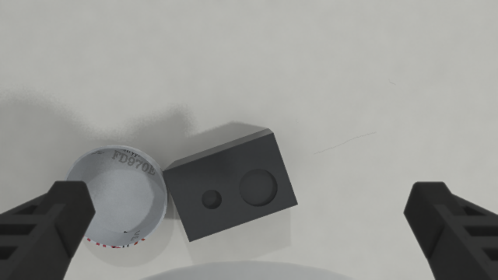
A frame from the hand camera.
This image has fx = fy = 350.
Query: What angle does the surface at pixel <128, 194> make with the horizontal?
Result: 0°
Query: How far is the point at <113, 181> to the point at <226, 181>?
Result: 3.6 in
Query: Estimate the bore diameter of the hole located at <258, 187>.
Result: 1.0 in
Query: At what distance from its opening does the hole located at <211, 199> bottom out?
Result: 0.2 in
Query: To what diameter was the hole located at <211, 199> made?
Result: 0.5 in
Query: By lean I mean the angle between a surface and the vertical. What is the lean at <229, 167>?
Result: 90°
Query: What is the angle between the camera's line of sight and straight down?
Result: 6°
